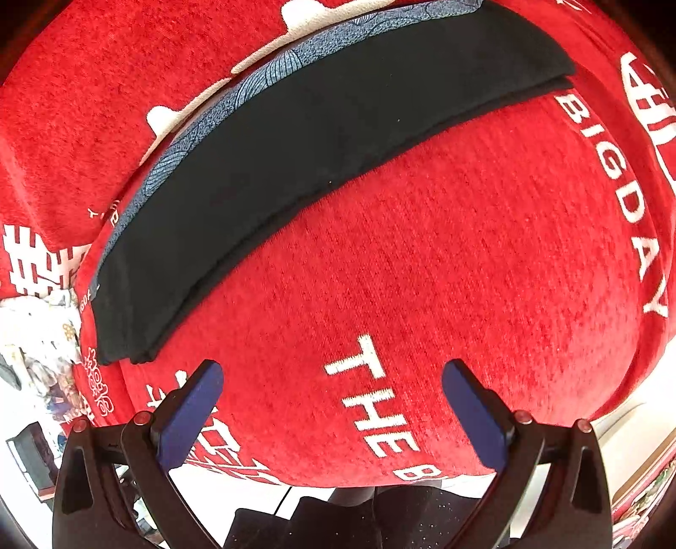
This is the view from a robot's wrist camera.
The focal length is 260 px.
1. Find the real distance, not the image one, between pixel (373, 330) and pixel (452, 356). Tell me briefly.
My estimate is 2.0 in.
2. From pixel (261, 461), how far is pixel (534, 188)? Tell me briefly.
Just about 12.7 in.
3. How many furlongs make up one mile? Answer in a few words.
eight furlongs
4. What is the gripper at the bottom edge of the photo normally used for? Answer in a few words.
grasping and picking up objects
5. Pixel (492, 89) and pixel (464, 188): distance? Tell me briefly.
Approximately 2.8 in.
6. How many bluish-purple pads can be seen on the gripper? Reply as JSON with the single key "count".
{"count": 2}
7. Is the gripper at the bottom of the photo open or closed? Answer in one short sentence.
The gripper is open.
8. From the spot at (296, 169), how far is pixel (243, 447)? Tell me briefly.
Just about 10.2 in.
